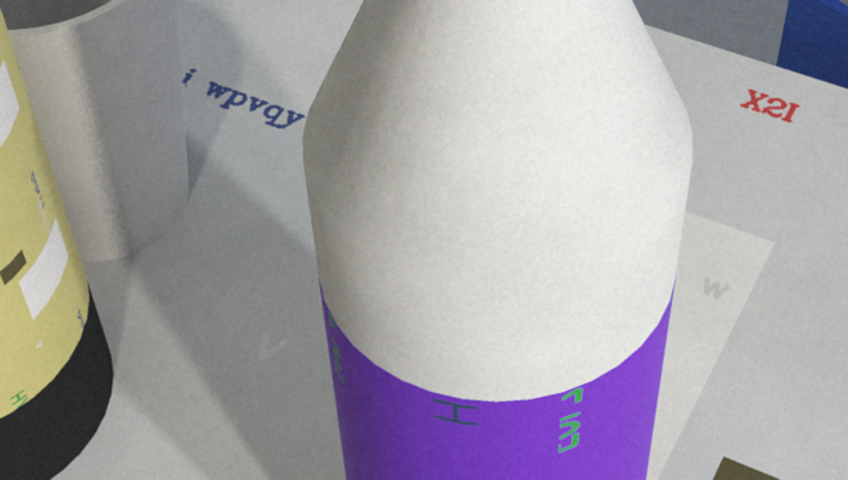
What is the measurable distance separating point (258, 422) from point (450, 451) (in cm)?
17.1

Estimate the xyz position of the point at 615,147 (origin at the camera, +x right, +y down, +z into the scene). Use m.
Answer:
(0.034, -0.016, 0.275)

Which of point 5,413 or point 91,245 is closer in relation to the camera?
point 5,413

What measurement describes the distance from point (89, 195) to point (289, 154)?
86 mm

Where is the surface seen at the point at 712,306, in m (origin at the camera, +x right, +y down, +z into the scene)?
(0.094, 0.022, 0.508)

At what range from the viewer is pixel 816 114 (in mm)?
561

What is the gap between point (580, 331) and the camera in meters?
0.295

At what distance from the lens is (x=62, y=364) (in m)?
0.451

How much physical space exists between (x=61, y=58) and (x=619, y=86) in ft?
0.724

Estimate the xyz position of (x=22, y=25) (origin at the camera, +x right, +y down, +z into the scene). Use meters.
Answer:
(-0.134, -0.072, 0.519)

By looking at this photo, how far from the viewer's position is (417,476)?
33.7 centimetres

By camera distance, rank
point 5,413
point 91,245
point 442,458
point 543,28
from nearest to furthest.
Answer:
point 543,28
point 442,458
point 5,413
point 91,245

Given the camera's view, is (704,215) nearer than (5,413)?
No

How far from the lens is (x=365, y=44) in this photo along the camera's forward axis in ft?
0.906

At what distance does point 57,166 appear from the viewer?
1.584 feet

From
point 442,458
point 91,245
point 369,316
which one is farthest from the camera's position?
point 91,245

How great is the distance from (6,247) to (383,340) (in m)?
0.142

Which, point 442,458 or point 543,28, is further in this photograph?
point 442,458

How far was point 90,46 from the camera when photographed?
444 mm

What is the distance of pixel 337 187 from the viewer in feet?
0.944

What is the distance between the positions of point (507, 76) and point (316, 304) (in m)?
0.262

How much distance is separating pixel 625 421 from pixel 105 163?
219 mm

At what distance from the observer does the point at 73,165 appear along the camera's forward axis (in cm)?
48.3
